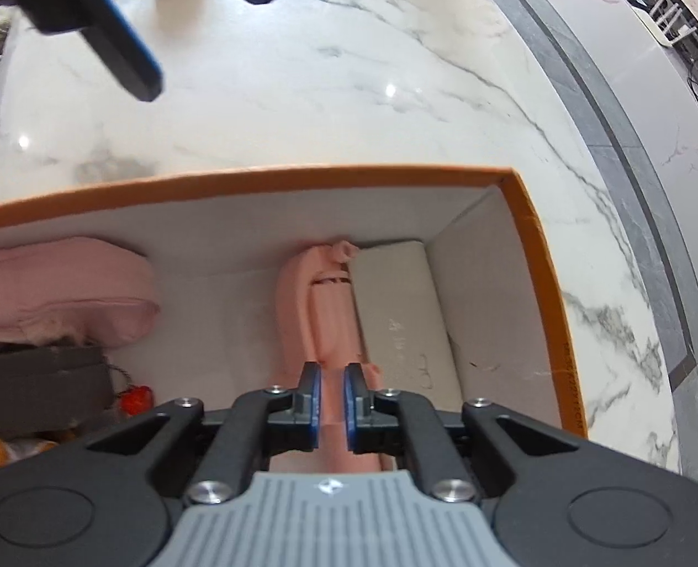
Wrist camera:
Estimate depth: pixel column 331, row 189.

15.5 centimeters.

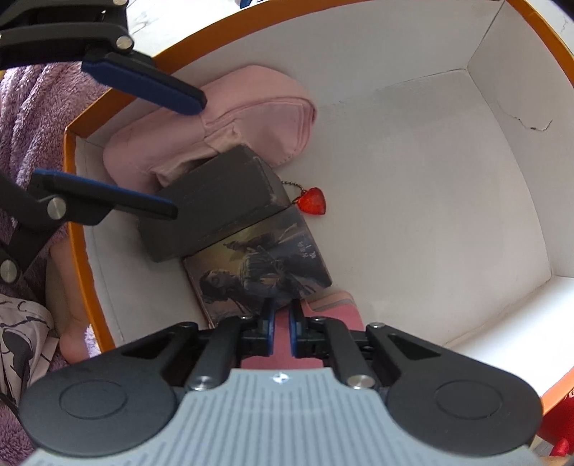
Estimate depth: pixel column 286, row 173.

20.2 centimeters.

